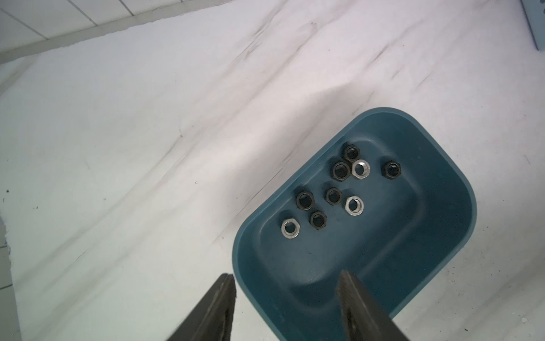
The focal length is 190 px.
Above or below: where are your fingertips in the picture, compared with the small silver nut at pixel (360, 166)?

below

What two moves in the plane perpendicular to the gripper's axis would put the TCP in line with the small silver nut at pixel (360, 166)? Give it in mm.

right 106 millimeters, down 22 millimeters

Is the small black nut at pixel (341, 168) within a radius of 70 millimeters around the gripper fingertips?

no

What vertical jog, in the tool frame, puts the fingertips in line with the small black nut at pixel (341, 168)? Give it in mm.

down 22 millimeters

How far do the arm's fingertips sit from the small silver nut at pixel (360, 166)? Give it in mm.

201 millimeters

